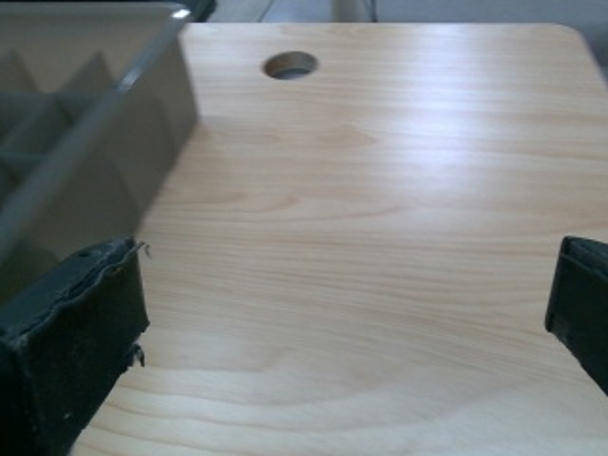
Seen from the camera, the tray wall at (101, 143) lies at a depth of 8 inches.
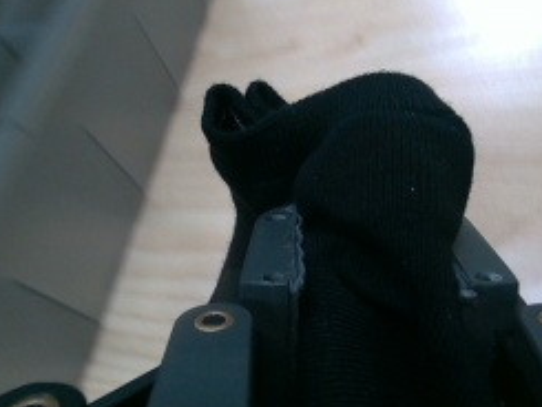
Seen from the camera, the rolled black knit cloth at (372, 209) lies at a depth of 3 inches.
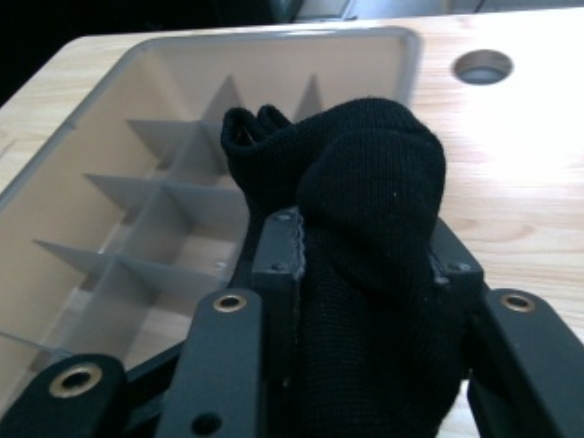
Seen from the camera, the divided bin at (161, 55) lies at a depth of 13 inches.
